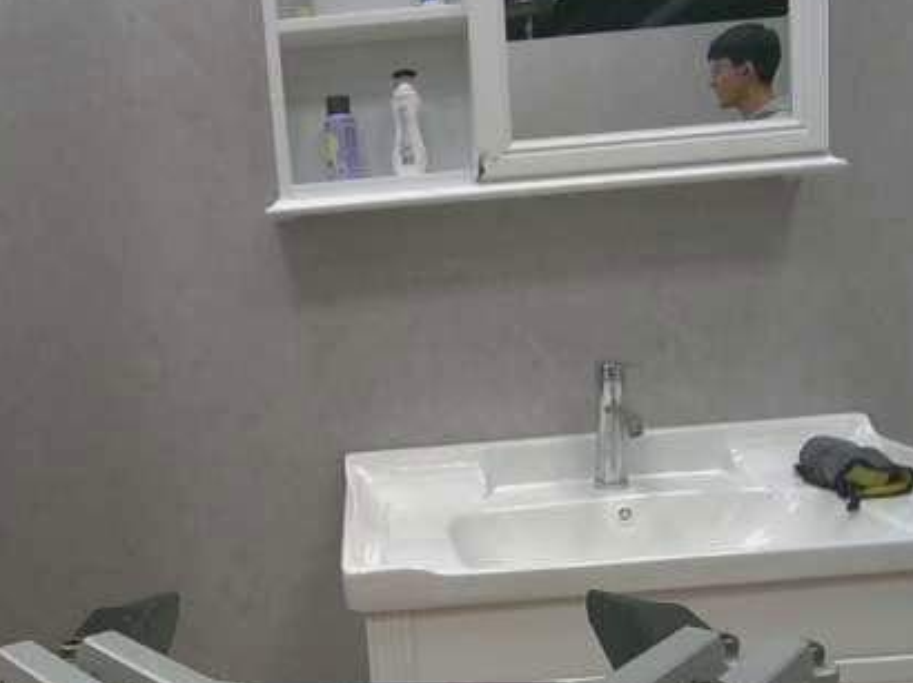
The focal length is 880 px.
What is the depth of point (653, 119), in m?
1.217
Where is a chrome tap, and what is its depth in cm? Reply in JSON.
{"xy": [620, 423], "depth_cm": 127.9}
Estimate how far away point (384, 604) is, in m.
0.925
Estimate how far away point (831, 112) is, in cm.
128.2
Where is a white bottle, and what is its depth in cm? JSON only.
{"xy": [408, 145], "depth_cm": 122.8}
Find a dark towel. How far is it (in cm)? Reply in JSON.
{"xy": [858, 472], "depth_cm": 115.6}
